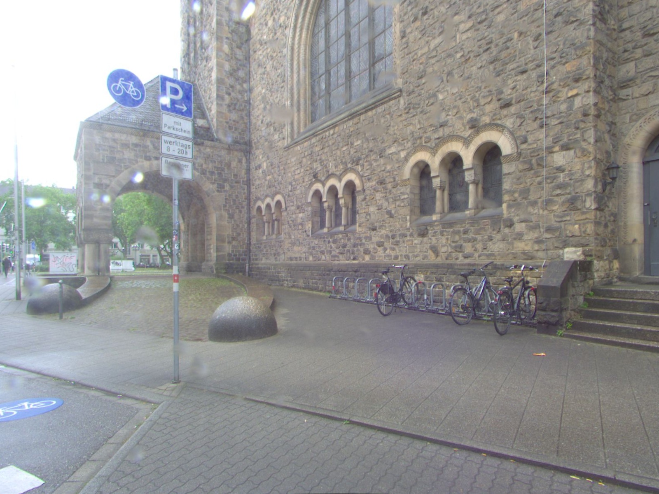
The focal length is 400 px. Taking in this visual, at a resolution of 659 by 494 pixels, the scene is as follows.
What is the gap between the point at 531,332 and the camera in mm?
7059

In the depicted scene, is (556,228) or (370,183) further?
(370,183)

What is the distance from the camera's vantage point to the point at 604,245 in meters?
7.37

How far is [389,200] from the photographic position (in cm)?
1181

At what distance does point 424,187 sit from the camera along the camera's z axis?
444 inches

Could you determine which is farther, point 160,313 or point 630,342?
point 160,313

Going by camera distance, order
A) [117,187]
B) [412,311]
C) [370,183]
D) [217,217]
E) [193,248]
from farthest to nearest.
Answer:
[193,248], [217,217], [117,187], [370,183], [412,311]

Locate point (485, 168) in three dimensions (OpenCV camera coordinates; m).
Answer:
(3.75, -1.81, 9.62)

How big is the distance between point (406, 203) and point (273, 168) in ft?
29.2

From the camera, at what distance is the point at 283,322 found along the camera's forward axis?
880 centimetres

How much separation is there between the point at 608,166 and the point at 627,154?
60 cm

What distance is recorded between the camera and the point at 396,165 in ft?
38.1

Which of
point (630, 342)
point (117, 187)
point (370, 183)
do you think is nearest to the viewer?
point (630, 342)

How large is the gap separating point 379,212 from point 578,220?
227 inches

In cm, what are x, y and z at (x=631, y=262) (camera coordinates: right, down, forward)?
(581, 29, 761)

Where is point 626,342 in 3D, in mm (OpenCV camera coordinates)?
(4377, 1349, 5818)

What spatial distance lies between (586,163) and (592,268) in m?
1.88

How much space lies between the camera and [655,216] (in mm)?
7486

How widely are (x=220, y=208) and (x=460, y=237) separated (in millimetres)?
13290

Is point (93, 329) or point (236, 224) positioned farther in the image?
point (236, 224)

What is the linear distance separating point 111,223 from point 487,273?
601 inches

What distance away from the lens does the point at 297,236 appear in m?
16.5

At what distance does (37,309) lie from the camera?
10954 mm
